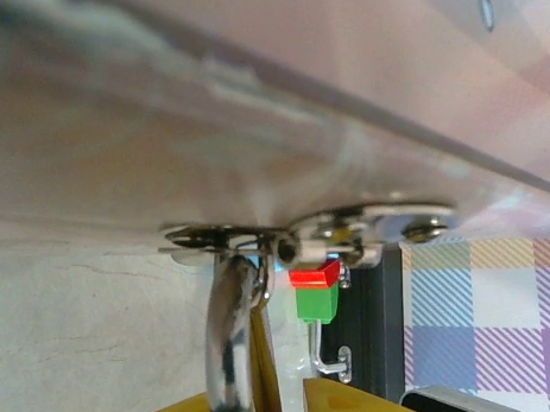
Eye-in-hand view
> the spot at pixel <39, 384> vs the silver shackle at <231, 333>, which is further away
the spot at pixel <39, 384>
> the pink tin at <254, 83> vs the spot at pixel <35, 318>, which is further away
the spot at pixel <35, 318>
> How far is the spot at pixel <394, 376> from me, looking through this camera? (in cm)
around 51.4 cm
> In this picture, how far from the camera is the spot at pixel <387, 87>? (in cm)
around 4.8 cm
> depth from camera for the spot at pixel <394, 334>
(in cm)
around 53.7 cm
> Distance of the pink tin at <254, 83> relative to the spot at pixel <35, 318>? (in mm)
around 149 mm
